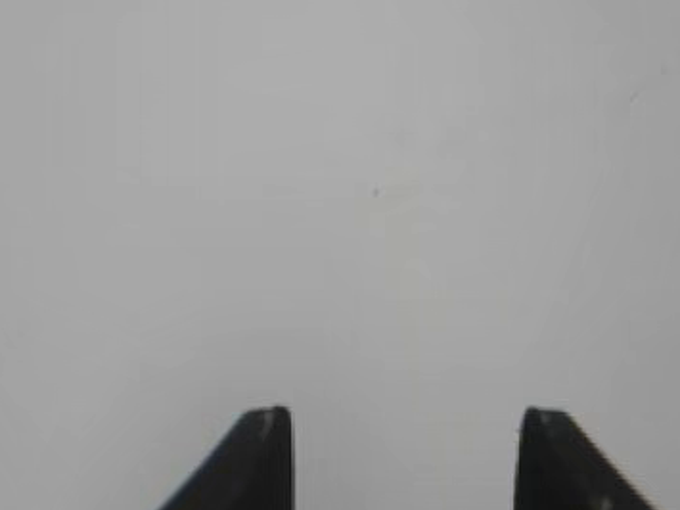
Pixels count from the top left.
(1) what is distance of the white table located at (385, 125) to the camera
A. 95.3 centimeters
B. 46.0 centimeters
Solution: B.
(2) Which of point (156, 43) and point (249, 324) is the camera farther from?
A. point (249, 324)
B. point (156, 43)
Solution: B.
(3) what is distance of point (320, 150) to the camera
A. 18.5 centimeters
B. 28.8 centimeters
C. 44.8 centimeters
D. 69.6 centimeters
Solution: C.
(4) Find the distance between point (504, 374) and the camera.
A. 36.4 centimeters
B. 20.7 centimeters
C. 11.8 centimeters
D. 6.7 centimeters
Solution: A.
(5) Can you see whether point (604, 486) or point (27, 183) is farther from the camera?
A. point (604, 486)
B. point (27, 183)
Solution: B.
